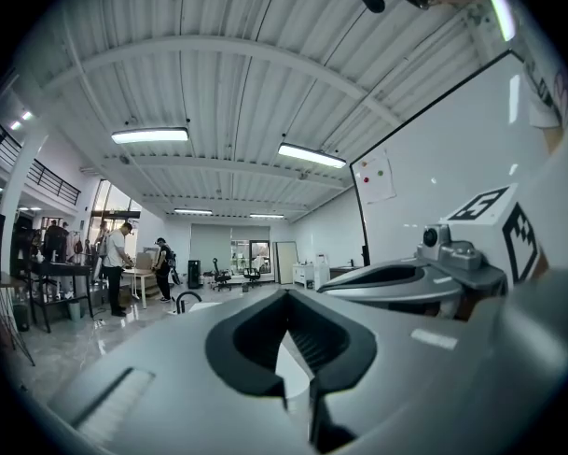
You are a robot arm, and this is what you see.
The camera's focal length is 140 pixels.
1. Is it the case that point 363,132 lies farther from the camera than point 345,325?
yes
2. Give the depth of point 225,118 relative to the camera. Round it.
1.5 metres
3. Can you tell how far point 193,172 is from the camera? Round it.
2.5 metres
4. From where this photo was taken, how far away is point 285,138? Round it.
1.9 metres
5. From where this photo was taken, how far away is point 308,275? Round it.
4.5 metres
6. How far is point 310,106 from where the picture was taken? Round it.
1.4 metres
